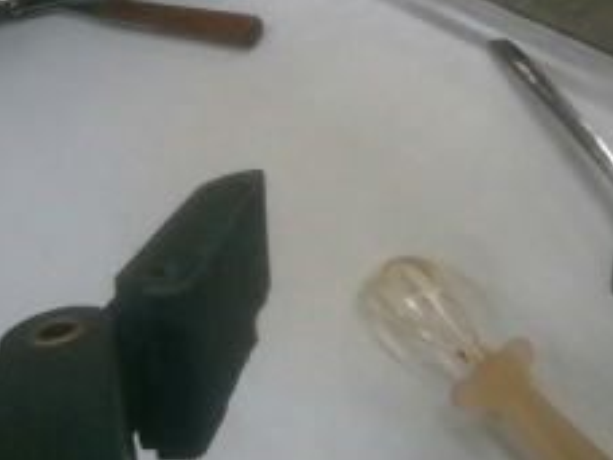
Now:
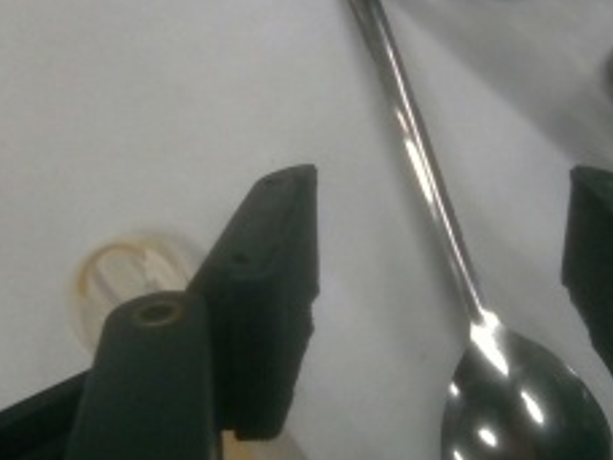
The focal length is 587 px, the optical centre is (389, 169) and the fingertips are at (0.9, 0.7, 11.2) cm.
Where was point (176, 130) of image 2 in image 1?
[412, 189]
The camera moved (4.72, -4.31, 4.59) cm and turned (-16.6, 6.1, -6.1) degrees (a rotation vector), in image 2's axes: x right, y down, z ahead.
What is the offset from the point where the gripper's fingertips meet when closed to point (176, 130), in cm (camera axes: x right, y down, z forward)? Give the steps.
Match in image 1: (412, 189)
Lens distortion: small
Corrected for the turn = (412, 189) rotated by (16.6, -6.1, 6.1) degrees = (356, 15)
Shift in x = 356 - 176 = 180 px
Pixels from centre = 356 - 389 = -33 px
Depth = (focal length * move right - pixels from centre * move ahead) / shift = (587 * 4.72 - (-33) * 4.59) / 180 = (2770.64 - (-151.47)) / 180 = 2922.11 / 180 = 16.2 cm
Right of the camera = (x - centre x) * depth / focal length = (176 - 389) * 16.2 / 587 = -5.9 cm
Down from the camera = (y - centre y) * depth / focal length = (130 - 169) * 16.2 / 587 = -1.1 cm
From the fingertips = (right, down, depth) - fingertips = (-5.9, -1.1, 16.2) - (0.9, 0.7, 11.2) = (-6.8, -1.8, 5.0) cm
Would closing now pinch that exact spot? no
